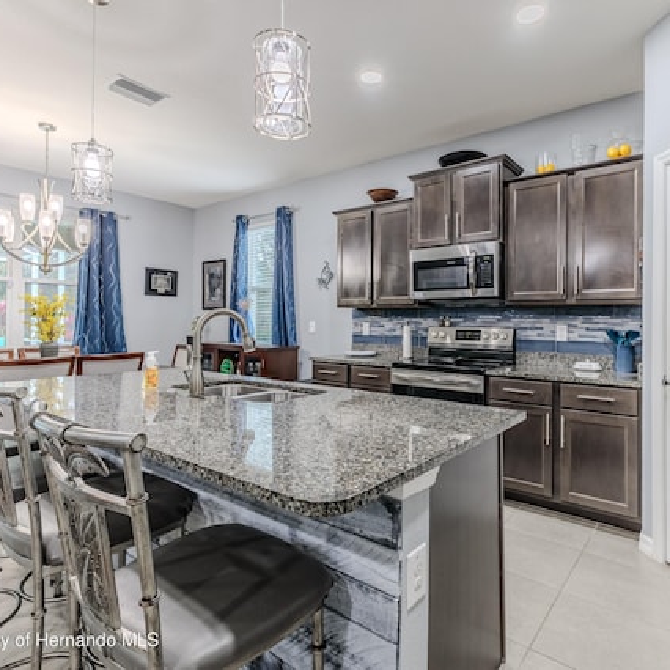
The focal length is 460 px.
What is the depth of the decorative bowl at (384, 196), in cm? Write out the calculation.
Edge pixels: (368, 197), (398, 191)
Physical size ≈ 27.9 cm
Size in the image = √((398 - 368)² + (197 - 191)²) = 31 px
Depth = focal length · physical size / size in the image = 460 · 27.9 / 31 = 414.0 cm
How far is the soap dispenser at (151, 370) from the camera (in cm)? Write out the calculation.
Edge pixels: (150, 351), (151, 389)
Physical size ≈ 18.4 cm
Size in the image = √((151 - 150)² + (389 - 351)²) = 38 px
Depth = focal length · physical size / size in the image = 460 · 18.4 / 38 = 222.7 cm
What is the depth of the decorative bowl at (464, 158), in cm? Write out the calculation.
Edge pixels: (438, 163), (484, 152)
Physical size ≈ 38.2 cm
Size in the image = √((484 - 438)² + (163 - 152)²) = 47 px
Depth = focal length · physical size / size in the image = 460 · 38.2 / 47 = 373.9 cm
